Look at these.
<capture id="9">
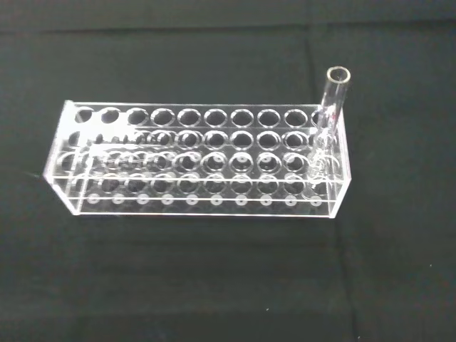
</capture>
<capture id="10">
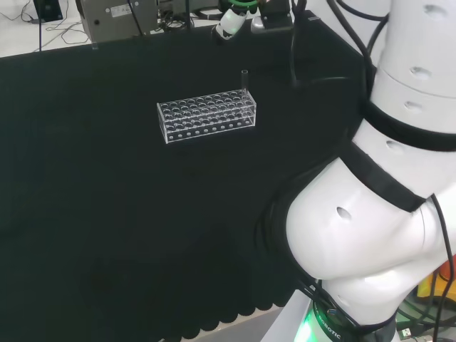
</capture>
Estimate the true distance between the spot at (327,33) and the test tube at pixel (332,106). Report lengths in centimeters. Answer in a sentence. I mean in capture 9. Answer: A straight line from the spot at (327,33) to the test tube at pixel (332,106) would be 24.8 cm long.
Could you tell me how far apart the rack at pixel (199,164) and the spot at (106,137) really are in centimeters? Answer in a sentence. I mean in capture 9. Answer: Going straight from the rack at pixel (199,164) to the spot at (106,137) covers 8.8 cm.
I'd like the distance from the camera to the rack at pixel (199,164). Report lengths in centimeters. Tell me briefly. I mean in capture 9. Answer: The rack at pixel (199,164) sits 38.3 cm from the camera.
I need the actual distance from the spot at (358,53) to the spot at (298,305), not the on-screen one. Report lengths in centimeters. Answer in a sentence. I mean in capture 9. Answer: The spot at (358,53) and the spot at (298,305) are 31.2 cm apart.
